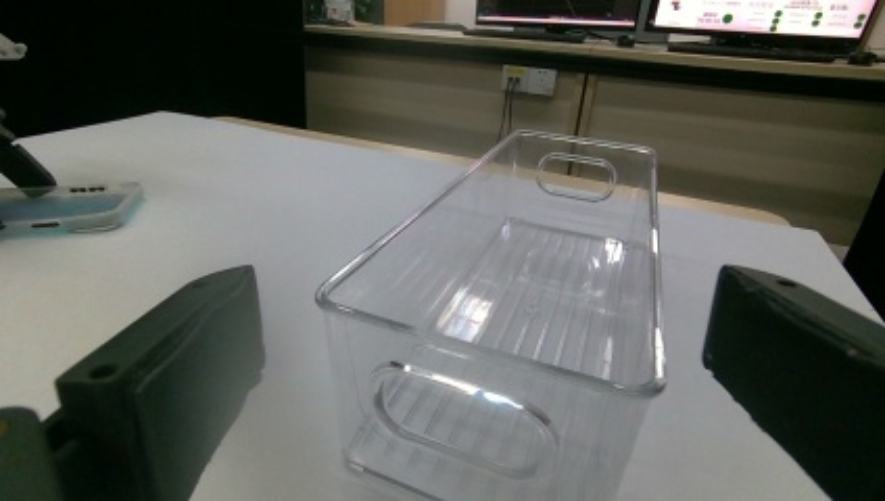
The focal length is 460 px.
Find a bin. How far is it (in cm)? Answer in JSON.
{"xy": [522, 303], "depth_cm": 26.8}
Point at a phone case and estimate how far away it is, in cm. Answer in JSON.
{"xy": [74, 205], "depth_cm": 34.4}
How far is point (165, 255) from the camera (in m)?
0.299
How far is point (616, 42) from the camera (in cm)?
158.2
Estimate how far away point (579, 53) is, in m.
1.115
